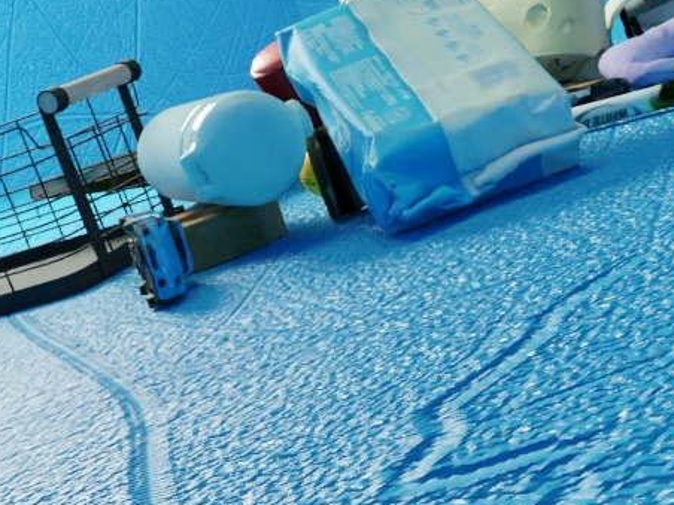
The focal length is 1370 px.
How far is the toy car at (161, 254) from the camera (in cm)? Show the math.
Opposite edges: (146, 212), (172, 303)
Real span across the view: about 5.2 cm
Span in the image = sqrt((172 - 146)^2 + (303 - 212)^2) = 95 px
Depth = focal length * real span / span in the image = 1370 * 5.2 / 95 = 75.0 cm
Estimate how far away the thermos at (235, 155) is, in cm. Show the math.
Opposite edges: (137, 147), (306, 147)
Real span across the view: about 10.3 cm
Span in the image = 306 - 137 = 169 px
Depth = focal length * real span / span in the image = 1370 * 10.3 / 169 = 83.5 cm
